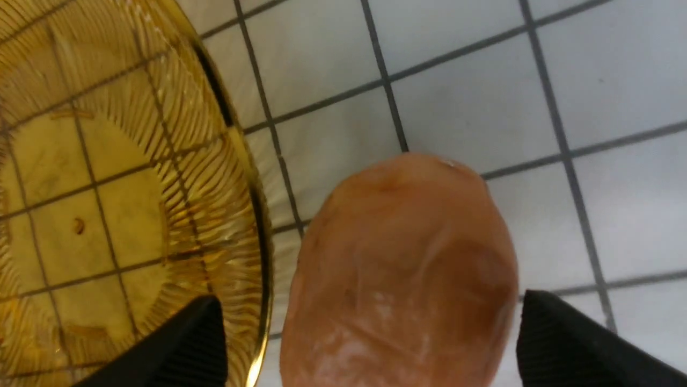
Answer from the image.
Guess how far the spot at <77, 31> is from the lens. 207 mm
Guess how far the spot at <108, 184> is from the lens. 213 mm
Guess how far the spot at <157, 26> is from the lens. 188 mm
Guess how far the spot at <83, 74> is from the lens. 211 mm
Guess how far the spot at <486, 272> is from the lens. 108 mm
